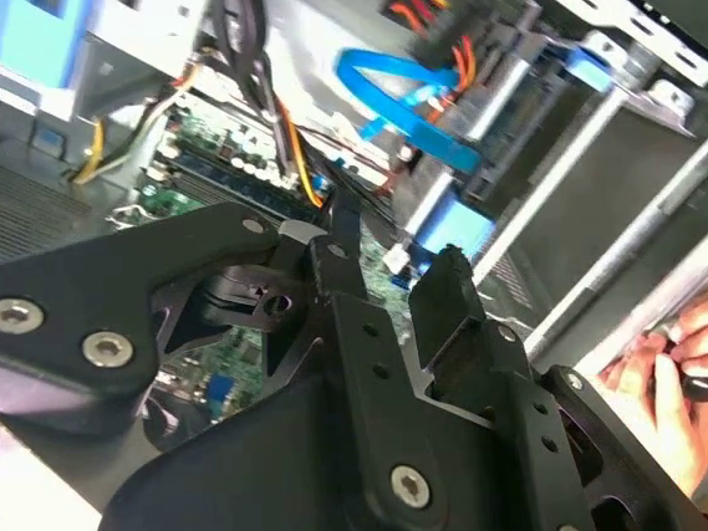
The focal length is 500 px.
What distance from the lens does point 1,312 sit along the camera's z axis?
0.204 feet

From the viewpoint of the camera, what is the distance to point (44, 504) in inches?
2.37

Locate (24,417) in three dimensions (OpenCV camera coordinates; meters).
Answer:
(-0.041, 0.019, 0.061)

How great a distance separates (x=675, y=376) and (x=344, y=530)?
43.7 centimetres

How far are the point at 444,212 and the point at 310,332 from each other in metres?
0.14

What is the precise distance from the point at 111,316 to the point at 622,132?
29.0 cm

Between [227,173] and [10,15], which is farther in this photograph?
[227,173]

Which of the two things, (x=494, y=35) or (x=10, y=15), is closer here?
(x=10, y=15)

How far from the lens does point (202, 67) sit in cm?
32.7

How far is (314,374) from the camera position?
0.270ft

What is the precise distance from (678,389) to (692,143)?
0.28m

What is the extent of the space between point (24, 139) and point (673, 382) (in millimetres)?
538

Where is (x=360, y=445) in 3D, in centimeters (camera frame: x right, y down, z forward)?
(0.1, 2.4, 6.4)

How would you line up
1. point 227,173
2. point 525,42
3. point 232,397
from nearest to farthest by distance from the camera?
1. point 525,42
2. point 227,173
3. point 232,397

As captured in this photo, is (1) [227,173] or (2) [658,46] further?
(1) [227,173]

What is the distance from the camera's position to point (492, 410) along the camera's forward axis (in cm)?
9.4

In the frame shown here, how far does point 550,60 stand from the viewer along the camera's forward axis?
19.6cm

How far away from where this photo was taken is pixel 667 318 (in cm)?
43.6

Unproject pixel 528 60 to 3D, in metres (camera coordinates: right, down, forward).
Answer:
(0.070, -0.083, 0.199)

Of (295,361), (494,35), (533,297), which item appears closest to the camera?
(295,361)

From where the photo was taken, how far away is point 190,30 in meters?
0.18

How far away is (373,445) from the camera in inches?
2.55
